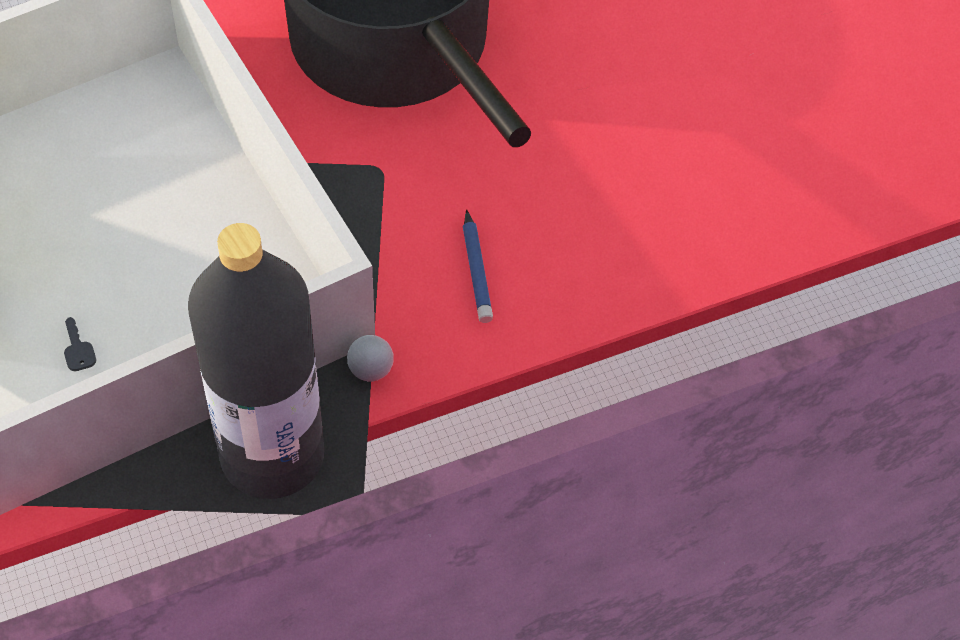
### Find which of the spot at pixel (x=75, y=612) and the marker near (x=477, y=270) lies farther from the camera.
The marker near (x=477, y=270) sits farther back.

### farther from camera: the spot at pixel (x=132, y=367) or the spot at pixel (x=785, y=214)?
I think the spot at pixel (x=785, y=214).

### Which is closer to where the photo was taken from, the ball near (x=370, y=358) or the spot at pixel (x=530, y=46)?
The ball near (x=370, y=358), it seems.

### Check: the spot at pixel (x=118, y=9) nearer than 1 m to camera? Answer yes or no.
no

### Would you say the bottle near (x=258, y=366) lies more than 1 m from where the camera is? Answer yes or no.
yes

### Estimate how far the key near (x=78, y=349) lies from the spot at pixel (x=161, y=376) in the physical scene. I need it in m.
My estimate is 0.15 m.

